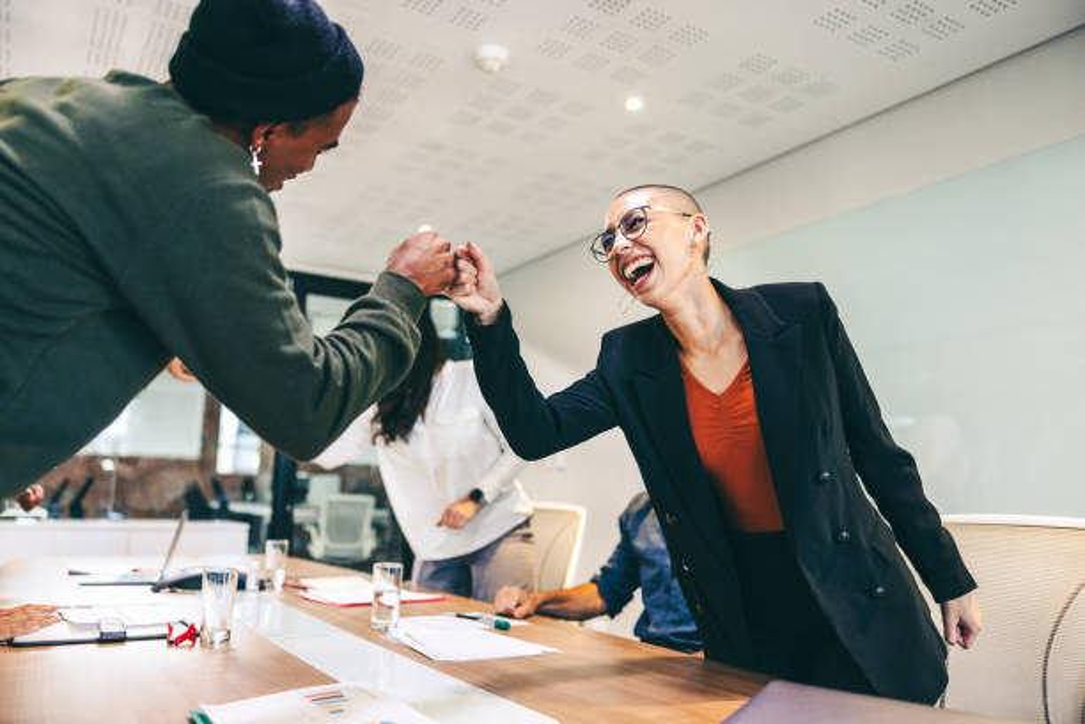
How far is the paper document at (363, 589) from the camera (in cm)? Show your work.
Edges: (299, 594), (441, 594)
Actual size: about 36.5 cm
Size in pixels = 441 - 299 = 142 px
Focal length: about 710 px
Depth = focal length * actual size / size in pixels = 710 * 36.5 / 142 = 182.5 cm
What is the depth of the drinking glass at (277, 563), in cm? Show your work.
Edges: (277, 539), (274, 591)
Actual size: about 14.4 cm
Size in pixels = sqrt((277 - 274)^2 + (591 - 539)^2) = 52 px
Depth = focal length * actual size / size in pixels = 710 * 14.4 / 52 = 196.6 cm
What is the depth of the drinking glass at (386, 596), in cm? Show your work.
Edges: (388, 561), (384, 632)
Actual size: about 13.2 cm
Size in pixels = sqrt((388 - 384)^2 + (632 - 561)^2) = 71 px
Depth = focal length * actual size / size in pixels = 710 * 13.2 / 71 = 132.0 cm
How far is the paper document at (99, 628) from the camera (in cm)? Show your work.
Edges: (19, 635), (197, 626)
Actual size: about 30.7 cm
Size in pixels = sqrt((197 - 19)^2 + (635 - 626)^2) = 178 px
Depth = focal length * actual size / size in pixels = 710 * 30.7 / 178 = 122.5 cm
